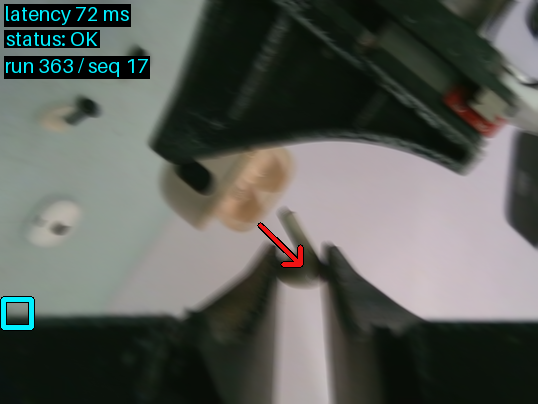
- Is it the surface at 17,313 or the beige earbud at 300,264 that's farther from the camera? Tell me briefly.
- Farther: the surface at 17,313
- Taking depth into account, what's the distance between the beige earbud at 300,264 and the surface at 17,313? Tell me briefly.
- approx 48.9 centimetres
